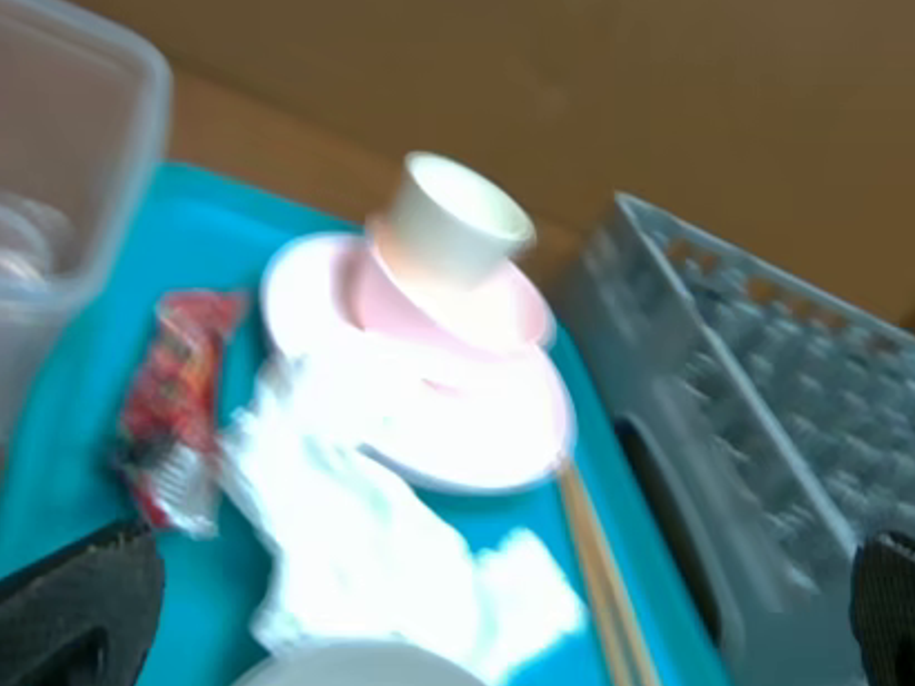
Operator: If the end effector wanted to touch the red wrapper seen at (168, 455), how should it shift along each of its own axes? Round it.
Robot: 12 cm left, 9 cm down and 14 cm forward
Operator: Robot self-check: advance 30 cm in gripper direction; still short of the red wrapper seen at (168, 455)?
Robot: No
